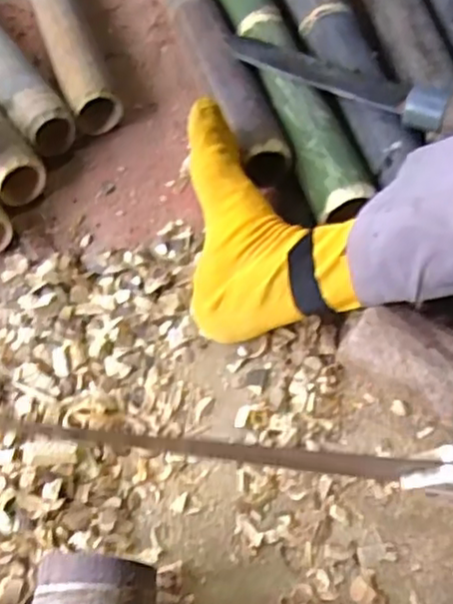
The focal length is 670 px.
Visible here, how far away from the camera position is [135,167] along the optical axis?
71.4 cm

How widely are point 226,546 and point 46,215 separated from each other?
1.215 ft

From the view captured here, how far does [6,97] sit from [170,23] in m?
0.229

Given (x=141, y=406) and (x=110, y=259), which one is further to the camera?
(x=110, y=259)

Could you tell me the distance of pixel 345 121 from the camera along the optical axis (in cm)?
66.2

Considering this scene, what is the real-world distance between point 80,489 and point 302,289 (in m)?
0.241

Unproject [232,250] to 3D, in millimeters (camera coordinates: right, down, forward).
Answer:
(3, -44, 571)

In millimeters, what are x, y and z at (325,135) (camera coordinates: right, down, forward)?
(90, -156, 643)

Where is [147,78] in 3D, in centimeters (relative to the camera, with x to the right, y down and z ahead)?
(-9.6, -26.3, 78.6)

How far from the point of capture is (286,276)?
1.810 ft

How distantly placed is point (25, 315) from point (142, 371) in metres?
0.126

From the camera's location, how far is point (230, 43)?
71.6cm

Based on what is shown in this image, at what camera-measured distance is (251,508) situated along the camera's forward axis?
1.740 ft

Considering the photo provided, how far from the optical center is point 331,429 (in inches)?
22.16

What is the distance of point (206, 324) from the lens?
587 millimetres

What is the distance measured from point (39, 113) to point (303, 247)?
318 mm

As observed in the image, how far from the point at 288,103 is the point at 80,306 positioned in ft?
0.949

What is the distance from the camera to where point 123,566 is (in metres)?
0.412

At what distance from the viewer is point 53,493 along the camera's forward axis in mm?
507
